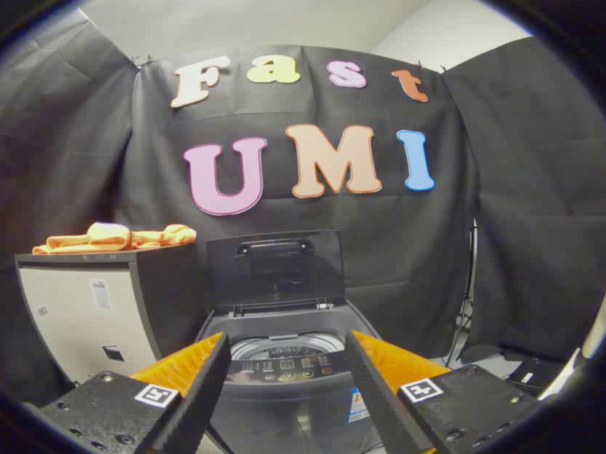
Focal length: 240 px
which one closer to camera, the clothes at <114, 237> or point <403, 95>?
The clothes at <114, 237>
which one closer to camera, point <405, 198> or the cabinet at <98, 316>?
The cabinet at <98, 316>
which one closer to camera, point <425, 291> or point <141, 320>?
Point <141, 320>
